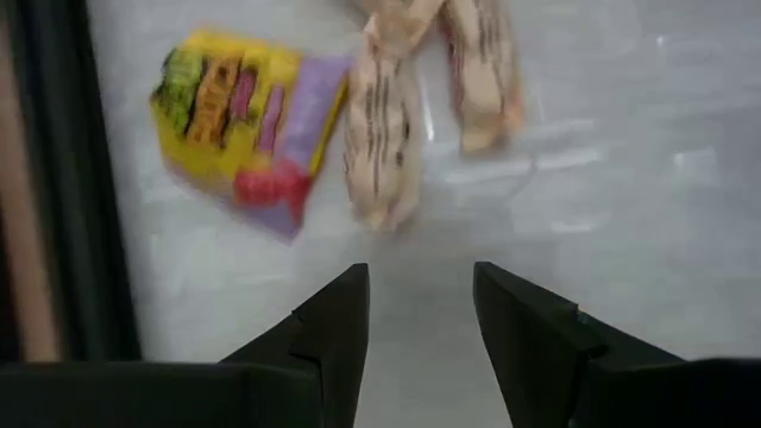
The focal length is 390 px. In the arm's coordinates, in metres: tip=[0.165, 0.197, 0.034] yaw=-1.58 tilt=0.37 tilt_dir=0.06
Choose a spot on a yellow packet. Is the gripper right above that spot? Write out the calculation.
Yellow packet: pixel (239, 119)
Going straight down, the gripper lands at: (412, 267)
Offset right in the picture ~ -0.059 m
Offset up in the picture ~ 0.052 m
Picture right, in the arm's axes = (cos(yaw), sin(yaw)) = (cos(-1.58), sin(-1.58)) = (-0.009, -1.000)
Picture up, in the arm's axes = (-sin(yaw), cos(yaw)) = (1.000, -0.009)
Move = offset right * picture right + offset up * picture up = -0.059 * (-0.009, -1.000) + 0.052 * (1.000, -0.009) = (0.053, 0.059) m
Target = tip + move = (0.165, 0.197) + (0.053, 0.059) = (0.218, 0.256) m
Distance to move = sqrt(0.053**2 + 0.059**2) = 0.079 m
Lined up (within 0.02 m)? 0.079 >= 0.02, so no
